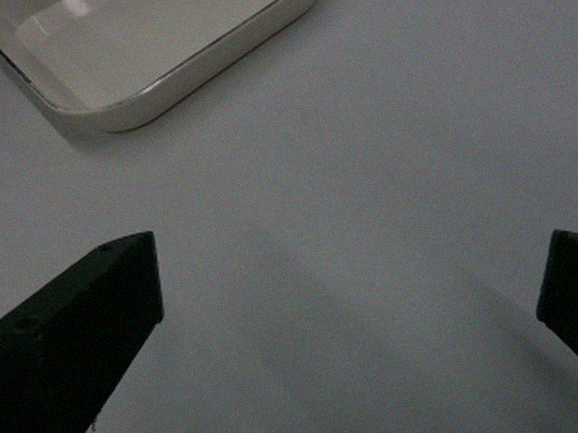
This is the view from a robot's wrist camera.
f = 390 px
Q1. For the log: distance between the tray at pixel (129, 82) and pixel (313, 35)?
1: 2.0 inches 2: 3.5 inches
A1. 2: 3.5 inches

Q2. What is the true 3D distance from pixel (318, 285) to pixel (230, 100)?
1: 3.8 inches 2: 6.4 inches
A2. 1: 3.8 inches

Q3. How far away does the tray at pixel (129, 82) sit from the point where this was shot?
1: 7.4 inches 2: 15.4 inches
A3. 1: 7.4 inches

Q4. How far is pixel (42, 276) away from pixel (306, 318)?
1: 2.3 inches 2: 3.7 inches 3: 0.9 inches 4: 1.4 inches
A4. 2: 3.7 inches

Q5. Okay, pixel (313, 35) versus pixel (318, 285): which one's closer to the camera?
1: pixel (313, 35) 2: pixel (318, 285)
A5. 2: pixel (318, 285)

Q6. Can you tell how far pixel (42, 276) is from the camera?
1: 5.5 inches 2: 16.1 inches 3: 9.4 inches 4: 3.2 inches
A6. 1: 5.5 inches

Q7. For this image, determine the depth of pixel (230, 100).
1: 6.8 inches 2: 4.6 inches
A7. 1: 6.8 inches

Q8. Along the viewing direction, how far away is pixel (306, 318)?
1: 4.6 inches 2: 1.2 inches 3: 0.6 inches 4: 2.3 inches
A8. 1: 4.6 inches

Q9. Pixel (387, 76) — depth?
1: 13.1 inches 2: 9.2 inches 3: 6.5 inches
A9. 3: 6.5 inches

